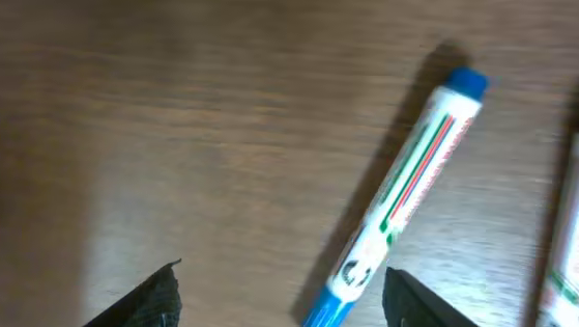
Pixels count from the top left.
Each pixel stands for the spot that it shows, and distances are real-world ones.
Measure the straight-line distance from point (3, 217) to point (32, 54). 0.095 meters
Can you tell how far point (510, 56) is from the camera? 0.124 meters
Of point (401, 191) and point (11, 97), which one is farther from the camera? Point (11, 97)
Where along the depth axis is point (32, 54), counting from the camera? 0.155 meters
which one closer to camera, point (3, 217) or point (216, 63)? Point (216, 63)
